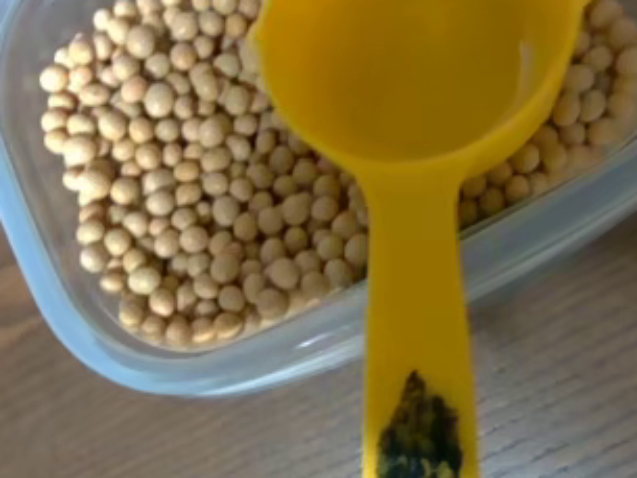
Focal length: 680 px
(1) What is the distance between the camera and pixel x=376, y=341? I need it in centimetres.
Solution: 12.7 centimetres
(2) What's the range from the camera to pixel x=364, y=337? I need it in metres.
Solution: 0.138 metres
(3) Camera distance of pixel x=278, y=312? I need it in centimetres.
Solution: 15.0 centimetres
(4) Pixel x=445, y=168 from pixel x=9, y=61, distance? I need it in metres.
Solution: 0.109 metres
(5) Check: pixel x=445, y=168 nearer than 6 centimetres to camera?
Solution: nope
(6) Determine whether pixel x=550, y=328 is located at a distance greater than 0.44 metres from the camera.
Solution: nope
